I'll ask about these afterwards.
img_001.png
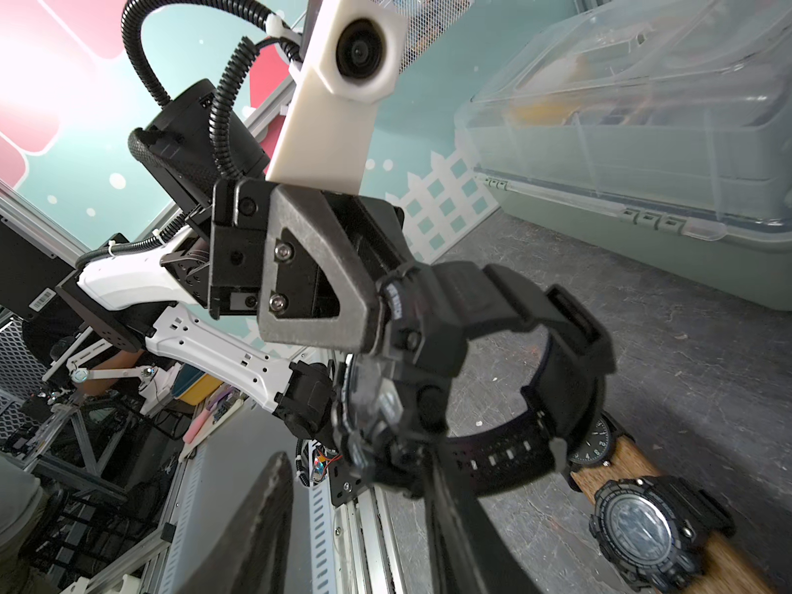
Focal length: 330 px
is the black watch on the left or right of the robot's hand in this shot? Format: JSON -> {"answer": "right"}
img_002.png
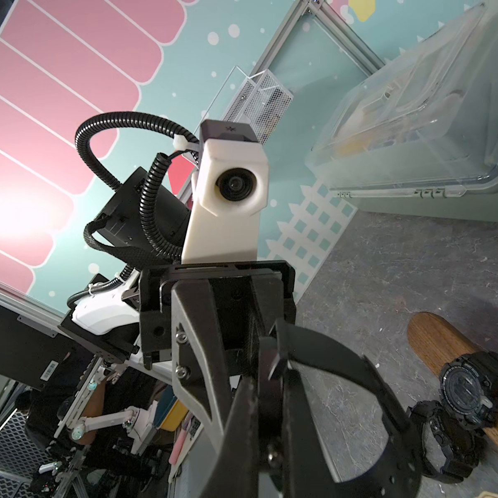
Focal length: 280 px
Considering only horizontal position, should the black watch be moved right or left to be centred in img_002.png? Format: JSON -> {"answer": "left"}
